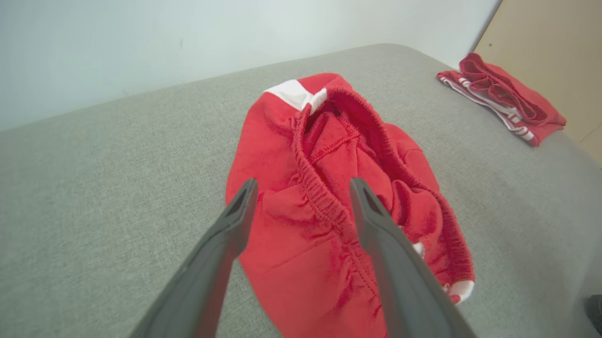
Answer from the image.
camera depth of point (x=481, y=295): 18 centimeters.
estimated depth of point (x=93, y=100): 40 centimeters.
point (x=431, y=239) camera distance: 15 centimeters.
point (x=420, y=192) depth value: 17 centimeters.
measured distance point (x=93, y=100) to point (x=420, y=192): 55 centimeters.
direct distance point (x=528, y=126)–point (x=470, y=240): 24 centimeters.
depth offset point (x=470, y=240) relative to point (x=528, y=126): -10 centimeters.
